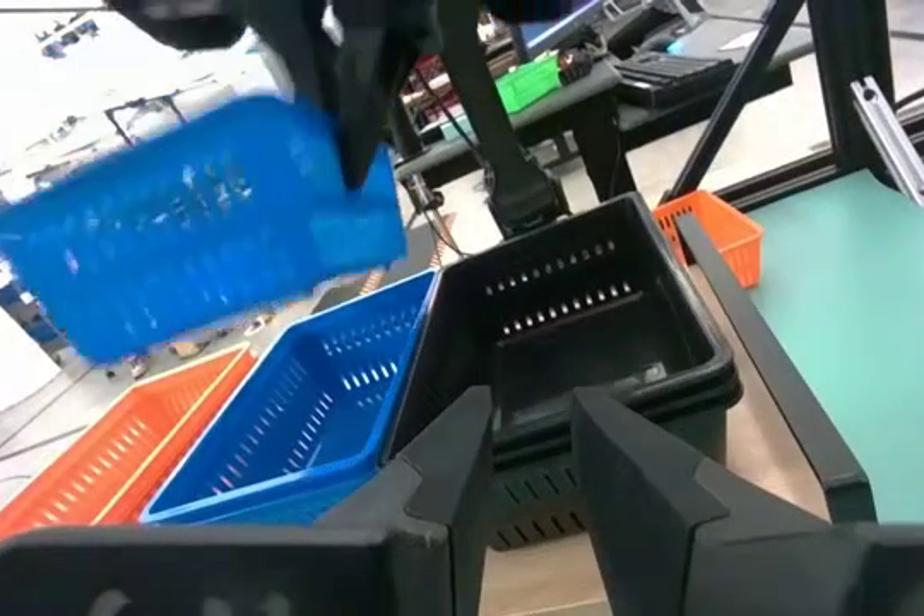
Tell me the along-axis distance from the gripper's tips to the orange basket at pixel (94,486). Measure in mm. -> approx. 193 mm
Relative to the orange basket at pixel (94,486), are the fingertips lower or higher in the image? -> higher
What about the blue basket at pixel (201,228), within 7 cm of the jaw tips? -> no
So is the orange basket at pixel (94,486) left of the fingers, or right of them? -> left
